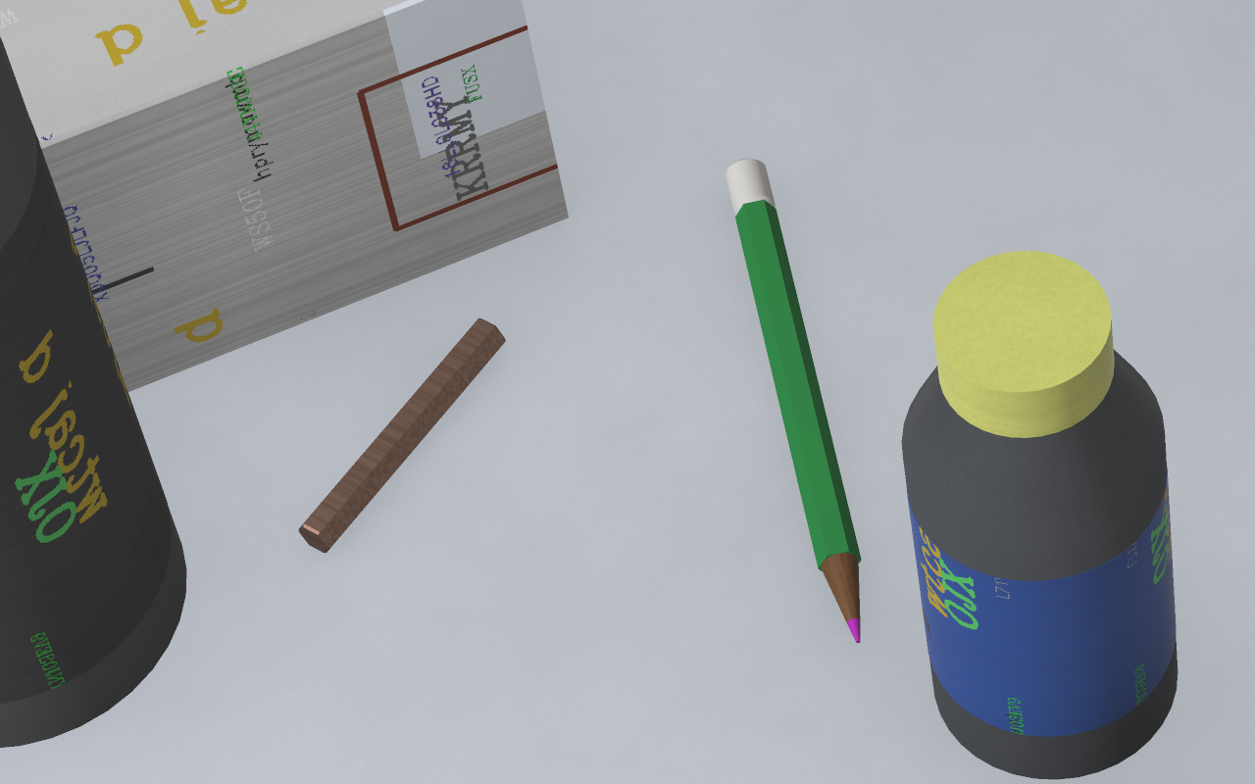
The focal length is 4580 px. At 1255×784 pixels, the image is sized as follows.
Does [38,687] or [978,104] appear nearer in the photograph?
[38,687]

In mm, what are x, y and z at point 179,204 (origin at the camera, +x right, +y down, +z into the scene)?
(-87, -36, 891)

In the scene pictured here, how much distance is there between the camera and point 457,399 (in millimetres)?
916

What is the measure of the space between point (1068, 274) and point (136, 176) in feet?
0.655

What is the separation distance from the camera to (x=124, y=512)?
0.855 m

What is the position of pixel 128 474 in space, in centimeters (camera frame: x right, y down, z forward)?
(-9.3, 1.5, 85.4)

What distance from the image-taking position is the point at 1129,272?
91.3 cm

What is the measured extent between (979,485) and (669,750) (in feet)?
0.350

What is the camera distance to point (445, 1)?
87.7 cm

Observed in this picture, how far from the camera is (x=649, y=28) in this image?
0.968 m

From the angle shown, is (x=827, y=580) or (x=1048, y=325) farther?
(x=827, y=580)

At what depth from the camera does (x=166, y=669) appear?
88.5cm

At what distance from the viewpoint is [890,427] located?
89.8cm

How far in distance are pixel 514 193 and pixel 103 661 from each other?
132 millimetres

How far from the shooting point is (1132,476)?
78.6cm

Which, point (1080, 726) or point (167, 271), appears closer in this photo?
point (1080, 726)

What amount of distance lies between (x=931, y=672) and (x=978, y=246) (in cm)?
10.9
